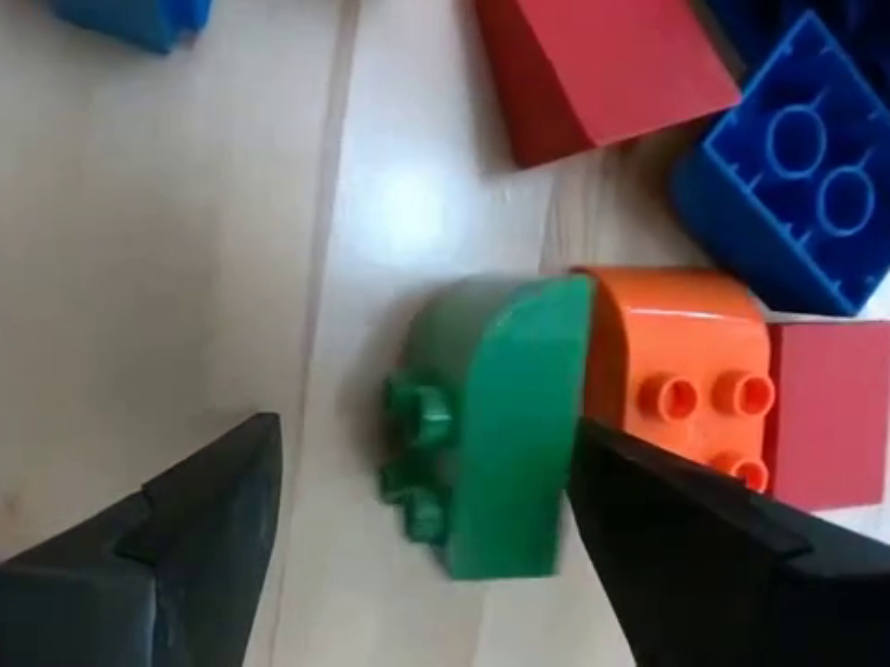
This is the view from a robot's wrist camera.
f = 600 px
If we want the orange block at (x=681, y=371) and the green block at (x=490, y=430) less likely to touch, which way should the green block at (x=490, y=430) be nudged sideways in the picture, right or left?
Left.
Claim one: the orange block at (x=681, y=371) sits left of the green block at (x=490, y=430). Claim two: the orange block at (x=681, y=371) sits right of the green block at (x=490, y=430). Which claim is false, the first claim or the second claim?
The first claim.
